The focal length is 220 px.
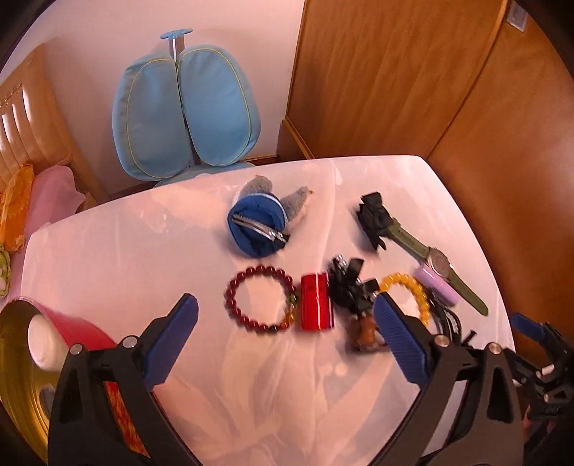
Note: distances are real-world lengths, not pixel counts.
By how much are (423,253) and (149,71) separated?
0.693 m

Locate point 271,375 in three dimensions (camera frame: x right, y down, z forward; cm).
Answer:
(-1.3, 12.9, 17.2)

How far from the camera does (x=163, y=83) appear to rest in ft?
1.322

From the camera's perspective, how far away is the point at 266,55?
69.1 cm

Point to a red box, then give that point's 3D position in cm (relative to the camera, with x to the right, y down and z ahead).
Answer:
(316, 303), at (2.8, 6.1, 19.0)

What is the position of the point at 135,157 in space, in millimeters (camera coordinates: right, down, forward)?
(-415, -215, 481)

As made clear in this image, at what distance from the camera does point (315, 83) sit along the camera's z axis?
0.683 metres

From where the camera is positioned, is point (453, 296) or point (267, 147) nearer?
point (453, 296)

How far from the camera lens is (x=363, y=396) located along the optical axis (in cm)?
16.6

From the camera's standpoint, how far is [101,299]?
176 mm

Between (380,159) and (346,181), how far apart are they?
0.103m

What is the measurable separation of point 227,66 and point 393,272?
60.5cm

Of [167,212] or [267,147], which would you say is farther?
[267,147]

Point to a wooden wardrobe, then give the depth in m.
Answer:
(413, 79), 0.321 m

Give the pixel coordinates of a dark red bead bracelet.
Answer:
(260, 303)

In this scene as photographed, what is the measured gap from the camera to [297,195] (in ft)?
0.762

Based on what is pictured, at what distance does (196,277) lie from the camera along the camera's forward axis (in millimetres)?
209

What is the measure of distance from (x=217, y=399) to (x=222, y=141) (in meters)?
0.636

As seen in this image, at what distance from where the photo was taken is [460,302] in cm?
22.6

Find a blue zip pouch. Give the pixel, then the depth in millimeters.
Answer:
(258, 227), 202 millimeters

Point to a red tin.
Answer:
[22, 376]

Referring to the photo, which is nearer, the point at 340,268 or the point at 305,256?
the point at 340,268

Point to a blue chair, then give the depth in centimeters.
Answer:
(183, 114), 51.6 centimeters
